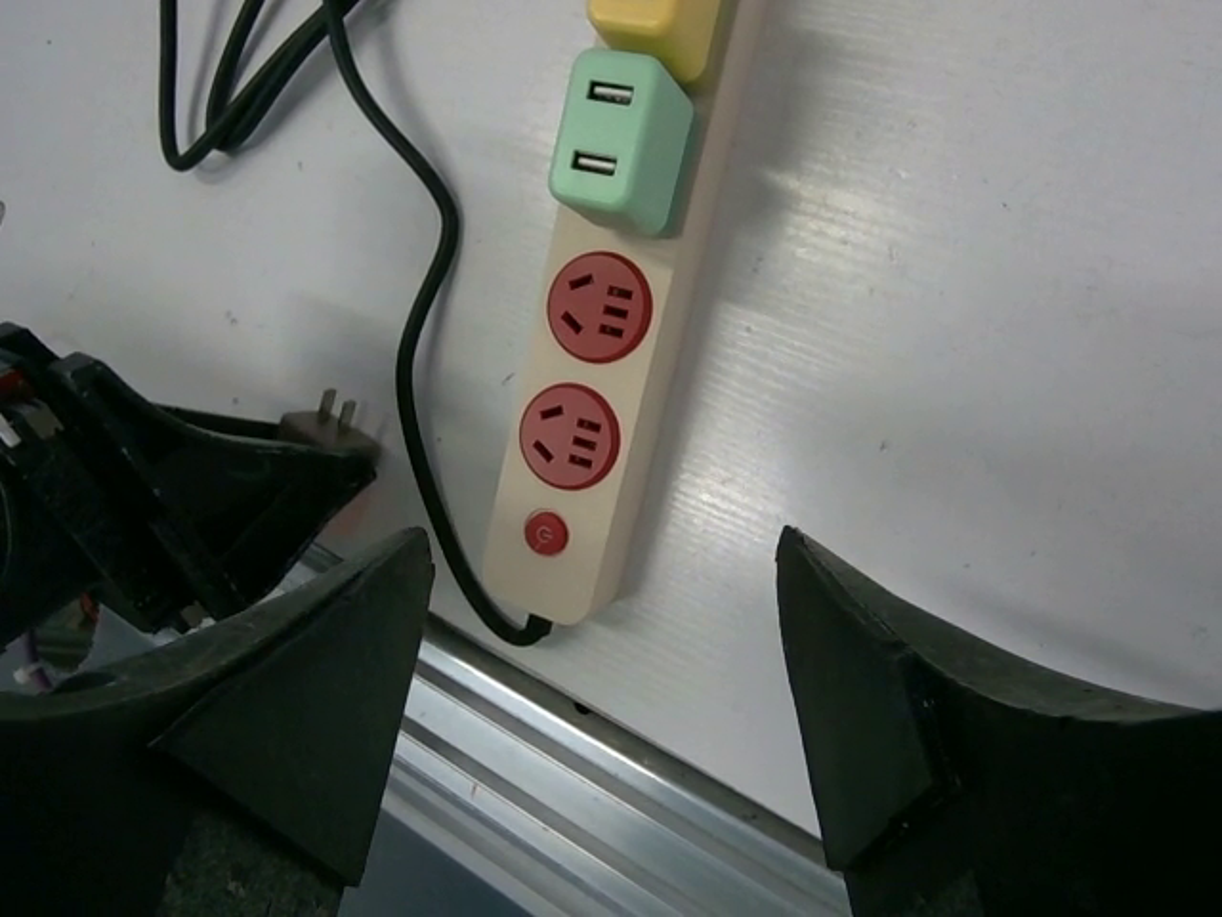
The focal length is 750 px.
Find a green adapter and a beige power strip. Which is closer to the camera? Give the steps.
Green adapter: pixel (619, 142), depth: about 19.4 cm
Beige power strip: pixel (611, 384), depth: about 25.2 cm
Depths: 19.4 < 25.2
Answer: green adapter
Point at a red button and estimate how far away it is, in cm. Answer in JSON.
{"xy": [547, 532], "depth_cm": 26.4}
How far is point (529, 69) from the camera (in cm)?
28.7
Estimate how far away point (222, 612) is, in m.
0.26
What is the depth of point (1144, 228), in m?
0.21
